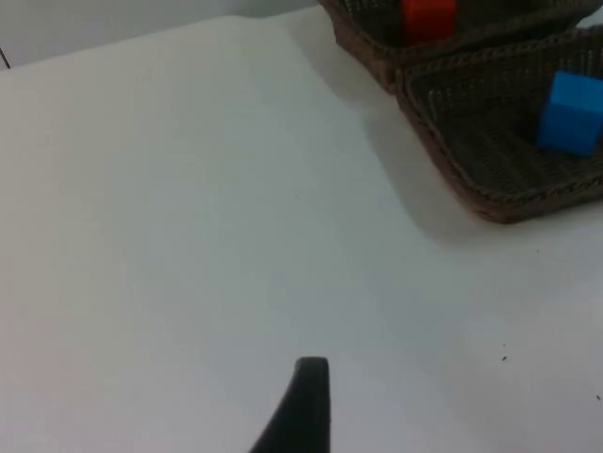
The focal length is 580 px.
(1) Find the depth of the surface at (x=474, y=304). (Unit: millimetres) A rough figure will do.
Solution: 456
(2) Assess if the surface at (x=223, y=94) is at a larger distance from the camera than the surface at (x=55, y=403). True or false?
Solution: True
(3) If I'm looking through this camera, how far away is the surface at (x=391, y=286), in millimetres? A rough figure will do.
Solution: 471
